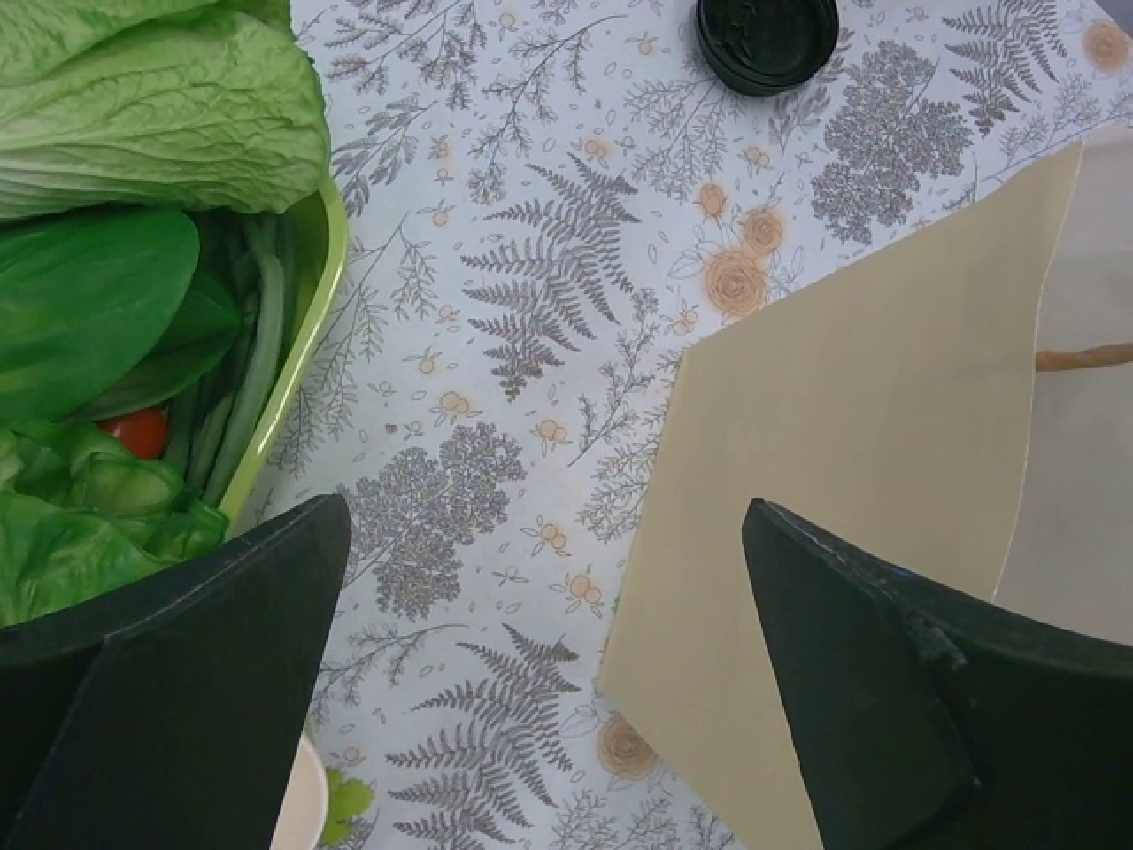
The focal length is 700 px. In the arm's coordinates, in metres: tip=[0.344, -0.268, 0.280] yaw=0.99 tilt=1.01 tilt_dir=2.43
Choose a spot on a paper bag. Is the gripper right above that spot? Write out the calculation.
Paper bag: pixel (878, 406)
Spot straight below the gripper: (456, 514)
Error right in the image ≈ 0.116 m
Error up in the image ≈ 0.034 m
Image right, in the arm's axes = (cos(yaw), sin(yaw)) = (cos(0.99), sin(0.99)) = (0.549, 0.836)
Image up, in the arm's axes = (-sin(yaw), cos(yaw)) = (-0.836, 0.549)
Move = error right × image right + error up × image up = 0.116 × (0.549, 0.836) + 0.034 × (-0.836, 0.549) = (0.035, 0.116) m
Target = tip + move = (0.344, -0.268) + (0.035, 0.116) = (0.379, -0.152) m
Length of the move = √(0.035² + 0.116²) = 0.121 m
Lined up (within 0.02 m)? 0.121 ≥ 0.02, so no
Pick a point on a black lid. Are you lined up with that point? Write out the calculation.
Black lid: pixel (765, 45)
Spot straight below the gripper: (456, 514)
Error right in the image ≈ 0.187 m
Error up in the image ≈ 0.301 m
Image right, in the arm's axes = (cos(yaw), sin(yaw)) = (cos(0.99), sin(0.99)) = (0.549, 0.836)
Image up, in the arm's axes = (-sin(yaw), cos(yaw)) = (-0.836, 0.549)
Move = error right × image right + error up × image up = 0.187 × (0.549, 0.836) + 0.301 × (-0.836, 0.549) = (-0.149, 0.322) m
Target = tip + move = (0.344, -0.268) + (-0.149, 0.322) = (0.195, 0.054) m
Length of the move = √((-0.149)² + 0.322²) = 0.355 m
Lined up (within 0.02 m)? 0.355 ≥ 0.02, so no
